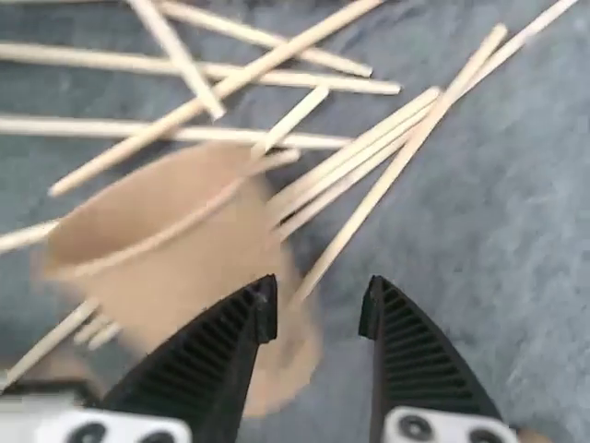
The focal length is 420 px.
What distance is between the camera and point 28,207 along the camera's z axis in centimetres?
17.3

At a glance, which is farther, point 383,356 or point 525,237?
point 525,237

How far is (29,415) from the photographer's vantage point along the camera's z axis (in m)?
0.176

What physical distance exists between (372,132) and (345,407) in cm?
14.4

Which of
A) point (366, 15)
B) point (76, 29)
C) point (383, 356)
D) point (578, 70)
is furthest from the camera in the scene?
point (578, 70)

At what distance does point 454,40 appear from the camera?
19.3cm

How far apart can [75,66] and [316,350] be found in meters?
0.166

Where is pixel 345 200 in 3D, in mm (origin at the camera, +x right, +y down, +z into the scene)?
(26, -8, 201)

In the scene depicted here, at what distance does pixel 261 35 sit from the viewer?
0.177 m

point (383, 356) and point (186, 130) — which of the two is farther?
point (186, 130)

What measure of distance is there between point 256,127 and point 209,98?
24mm

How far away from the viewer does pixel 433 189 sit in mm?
210

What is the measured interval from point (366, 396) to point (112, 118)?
186 mm

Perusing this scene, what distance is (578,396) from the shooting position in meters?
0.260

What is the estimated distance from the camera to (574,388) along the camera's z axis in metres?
0.258

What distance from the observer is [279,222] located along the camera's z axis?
0.626 feet

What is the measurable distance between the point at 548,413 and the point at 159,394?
0.267 metres

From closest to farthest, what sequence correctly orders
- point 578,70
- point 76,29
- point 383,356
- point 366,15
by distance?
point 383,356, point 76,29, point 366,15, point 578,70

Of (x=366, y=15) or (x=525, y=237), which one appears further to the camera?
(x=525, y=237)

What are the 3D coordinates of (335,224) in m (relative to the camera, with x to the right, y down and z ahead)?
(0.022, 0.004, 0.202)

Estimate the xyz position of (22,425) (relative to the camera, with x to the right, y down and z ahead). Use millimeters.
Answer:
(-111, 86, 172)

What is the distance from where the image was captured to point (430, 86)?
195 millimetres

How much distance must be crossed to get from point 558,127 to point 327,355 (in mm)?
166
